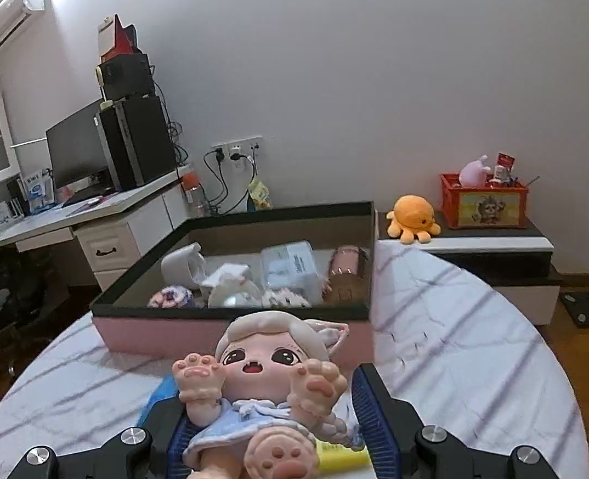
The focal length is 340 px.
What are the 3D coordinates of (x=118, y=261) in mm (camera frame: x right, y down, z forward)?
(-664, 69, 1159)

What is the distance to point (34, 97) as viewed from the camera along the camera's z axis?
154.6 cm

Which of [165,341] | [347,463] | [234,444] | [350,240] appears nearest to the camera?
[234,444]

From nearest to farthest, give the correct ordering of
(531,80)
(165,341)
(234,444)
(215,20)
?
(234,444), (165,341), (531,80), (215,20)

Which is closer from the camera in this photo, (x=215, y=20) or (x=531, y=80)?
(x=531, y=80)

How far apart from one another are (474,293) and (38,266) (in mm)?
2258

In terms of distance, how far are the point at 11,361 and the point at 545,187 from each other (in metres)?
2.953

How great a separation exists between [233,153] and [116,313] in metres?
1.246

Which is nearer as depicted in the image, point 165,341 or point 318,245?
point 165,341

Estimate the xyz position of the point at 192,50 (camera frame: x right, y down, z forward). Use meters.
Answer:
(-0.433, -0.856, 1.293)

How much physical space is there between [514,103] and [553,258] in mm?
741

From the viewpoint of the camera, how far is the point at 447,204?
1213mm

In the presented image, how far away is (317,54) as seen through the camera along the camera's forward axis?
3.973 ft

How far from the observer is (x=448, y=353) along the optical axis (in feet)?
0.771

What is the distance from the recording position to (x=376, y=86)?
121.6 centimetres

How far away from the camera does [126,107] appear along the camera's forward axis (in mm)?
1149

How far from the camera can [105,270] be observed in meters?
1.191

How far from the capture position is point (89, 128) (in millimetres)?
1373

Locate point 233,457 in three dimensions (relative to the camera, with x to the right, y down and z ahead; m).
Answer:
(-0.015, 0.053, 0.069)

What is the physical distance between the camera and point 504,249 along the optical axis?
0.974 metres

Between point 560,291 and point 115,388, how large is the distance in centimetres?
176.8

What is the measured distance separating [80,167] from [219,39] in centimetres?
93.6

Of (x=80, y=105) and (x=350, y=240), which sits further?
(x=80, y=105)
